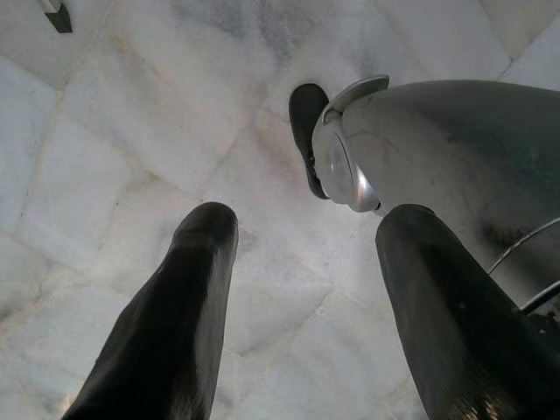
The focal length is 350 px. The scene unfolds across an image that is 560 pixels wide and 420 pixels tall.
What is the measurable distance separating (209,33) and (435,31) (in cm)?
34.2

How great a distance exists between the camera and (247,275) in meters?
0.650

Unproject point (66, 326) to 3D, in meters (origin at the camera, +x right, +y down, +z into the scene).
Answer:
(-0.426, 0.222, 0.678)

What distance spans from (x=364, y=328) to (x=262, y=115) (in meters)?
0.446

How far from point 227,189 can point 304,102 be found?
0.192m

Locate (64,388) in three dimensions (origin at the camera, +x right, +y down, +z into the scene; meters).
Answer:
(-0.457, 0.365, 0.723)

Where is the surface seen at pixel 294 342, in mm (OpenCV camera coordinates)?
(21, 257, 697)

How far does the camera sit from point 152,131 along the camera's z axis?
57.1cm

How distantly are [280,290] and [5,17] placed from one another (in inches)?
24.01

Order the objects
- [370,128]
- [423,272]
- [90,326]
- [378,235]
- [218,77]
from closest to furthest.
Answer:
[423,272], [378,235], [370,128], [218,77], [90,326]

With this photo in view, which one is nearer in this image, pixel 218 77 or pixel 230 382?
pixel 218 77

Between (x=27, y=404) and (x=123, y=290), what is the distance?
361mm

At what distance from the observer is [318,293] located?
65.9 centimetres

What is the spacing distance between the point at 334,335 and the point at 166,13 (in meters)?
0.629

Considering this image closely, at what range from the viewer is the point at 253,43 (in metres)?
0.531

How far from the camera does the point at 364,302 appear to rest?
0.667 metres

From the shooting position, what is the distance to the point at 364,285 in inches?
25.68

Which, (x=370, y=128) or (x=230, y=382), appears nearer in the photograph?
(x=370, y=128)

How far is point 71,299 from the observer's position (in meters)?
0.661

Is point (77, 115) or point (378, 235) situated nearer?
point (378, 235)

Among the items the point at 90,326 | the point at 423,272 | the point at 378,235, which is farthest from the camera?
the point at 90,326

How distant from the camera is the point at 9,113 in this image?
557 millimetres

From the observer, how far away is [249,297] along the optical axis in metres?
0.659
